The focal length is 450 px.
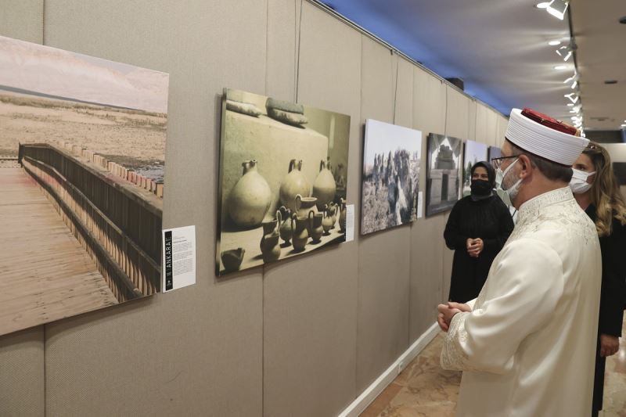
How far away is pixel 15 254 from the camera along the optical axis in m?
1.26

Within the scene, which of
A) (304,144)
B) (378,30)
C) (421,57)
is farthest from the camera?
(421,57)

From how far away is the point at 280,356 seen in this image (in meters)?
2.52

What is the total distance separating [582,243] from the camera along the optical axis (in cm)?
159

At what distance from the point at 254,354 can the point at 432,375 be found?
2583 millimetres

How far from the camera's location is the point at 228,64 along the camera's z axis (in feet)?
6.63

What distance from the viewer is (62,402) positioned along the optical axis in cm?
144

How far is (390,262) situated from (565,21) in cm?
287

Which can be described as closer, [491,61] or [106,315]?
[106,315]

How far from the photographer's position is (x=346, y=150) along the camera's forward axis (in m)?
2.97

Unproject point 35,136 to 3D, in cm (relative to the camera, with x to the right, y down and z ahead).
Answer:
(-80, -21, 129)

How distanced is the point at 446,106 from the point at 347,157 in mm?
2691

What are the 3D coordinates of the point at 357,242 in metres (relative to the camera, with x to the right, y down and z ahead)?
(0.33, 0.26, 3.31)

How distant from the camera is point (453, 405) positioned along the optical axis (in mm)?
3686

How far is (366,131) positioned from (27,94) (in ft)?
7.64

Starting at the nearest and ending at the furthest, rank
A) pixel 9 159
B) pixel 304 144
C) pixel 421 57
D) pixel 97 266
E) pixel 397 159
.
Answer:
pixel 9 159 < pixel 97 266 < pixel 304 144 < pixel 397 159 < pixel 421 57

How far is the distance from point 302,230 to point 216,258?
0.70 metres

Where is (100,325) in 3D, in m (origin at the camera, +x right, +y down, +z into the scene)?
(-0.73, 0.40, 1.54)

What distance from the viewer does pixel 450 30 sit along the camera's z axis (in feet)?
14.9

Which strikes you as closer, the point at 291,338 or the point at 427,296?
the point at 291,338

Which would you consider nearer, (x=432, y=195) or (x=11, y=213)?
(x=11, y=213)

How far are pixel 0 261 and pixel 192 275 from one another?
0.76m

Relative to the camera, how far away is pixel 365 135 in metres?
3.25
